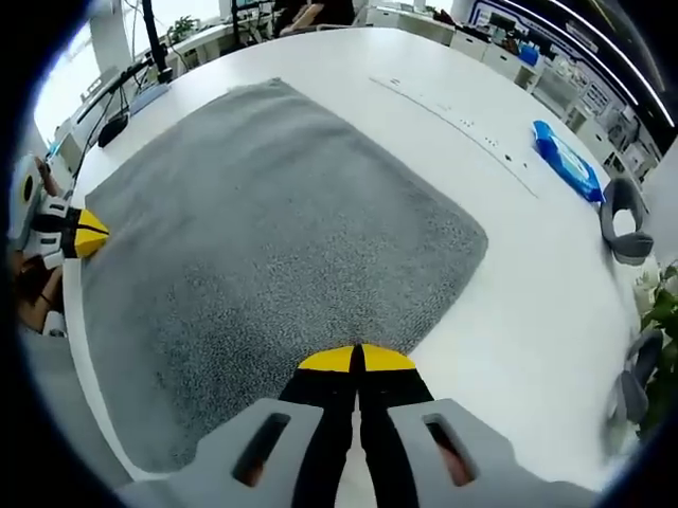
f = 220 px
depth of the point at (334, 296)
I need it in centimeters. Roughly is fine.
approximately 13 cm
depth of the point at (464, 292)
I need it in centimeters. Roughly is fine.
approximately 14 cm
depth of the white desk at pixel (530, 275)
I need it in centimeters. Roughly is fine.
approximately 15 cm
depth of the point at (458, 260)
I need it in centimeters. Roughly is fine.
approximately 14 cm
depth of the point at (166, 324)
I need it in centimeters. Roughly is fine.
approximately 11 cm
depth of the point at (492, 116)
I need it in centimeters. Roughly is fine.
approximately 26 cm
